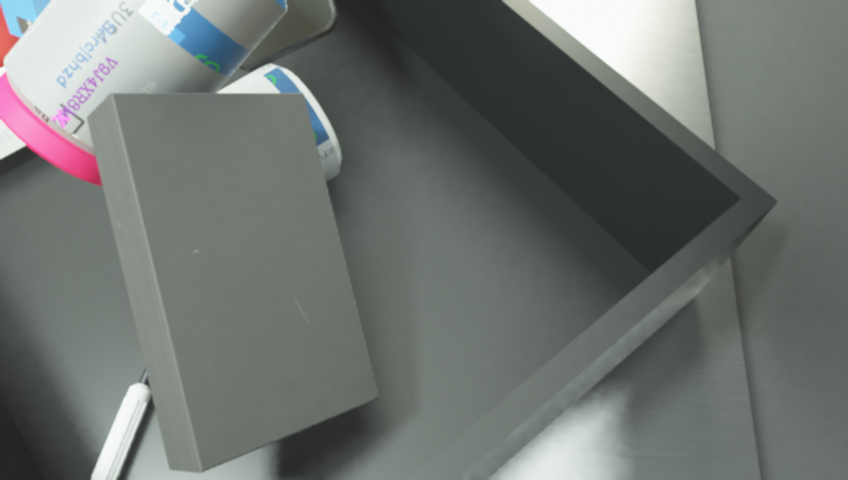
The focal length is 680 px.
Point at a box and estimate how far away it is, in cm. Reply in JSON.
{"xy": [230, 268], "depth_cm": 32.9}
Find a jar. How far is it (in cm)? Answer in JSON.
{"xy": [119, 60], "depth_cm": 32.6}
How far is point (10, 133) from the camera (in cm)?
48.2
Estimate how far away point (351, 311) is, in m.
0.37
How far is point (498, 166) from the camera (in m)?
0.50
